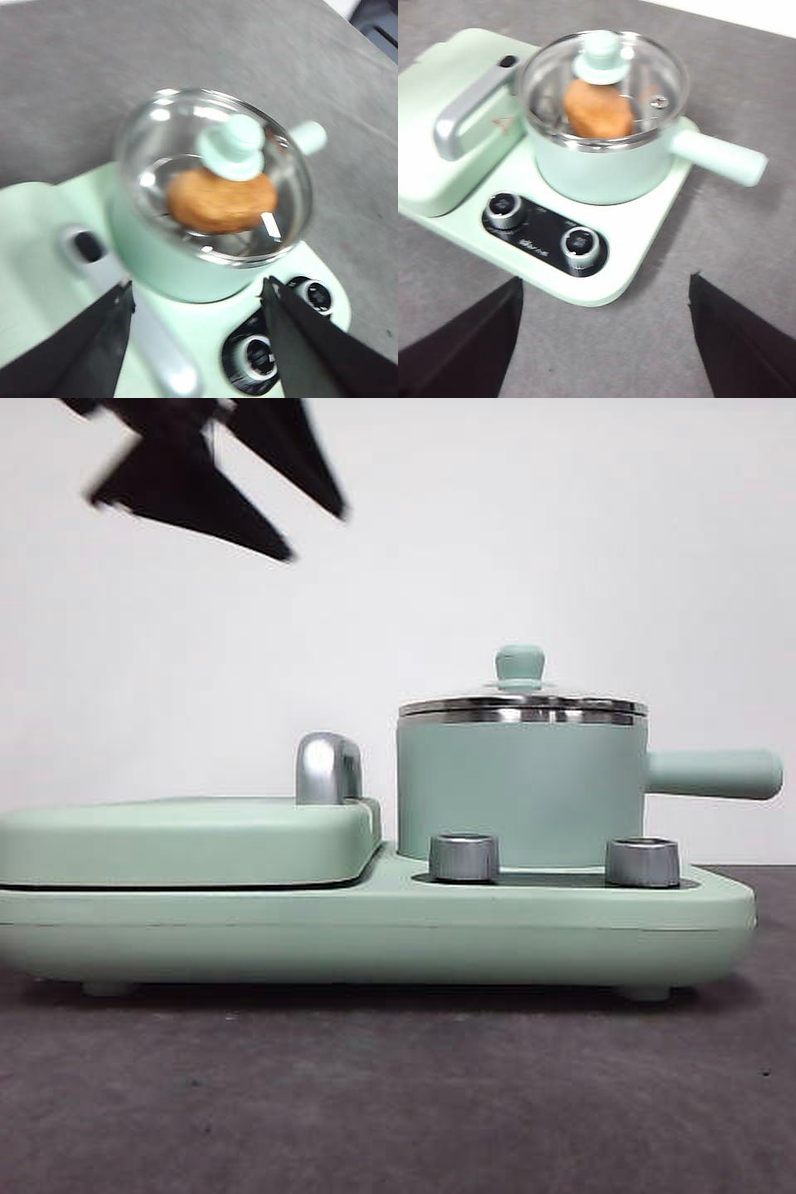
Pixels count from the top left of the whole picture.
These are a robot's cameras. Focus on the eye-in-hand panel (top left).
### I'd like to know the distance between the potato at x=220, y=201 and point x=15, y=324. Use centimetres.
Approx. 16.0 centimetres

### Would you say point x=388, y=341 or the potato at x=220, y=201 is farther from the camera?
Point x=388, y=341

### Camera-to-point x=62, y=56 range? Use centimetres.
Approx. 50.2 centimetres

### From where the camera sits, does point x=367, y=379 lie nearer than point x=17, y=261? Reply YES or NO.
YES

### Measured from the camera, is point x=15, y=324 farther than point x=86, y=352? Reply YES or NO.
YES

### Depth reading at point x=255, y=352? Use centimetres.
Approx. 29.2 centimetres

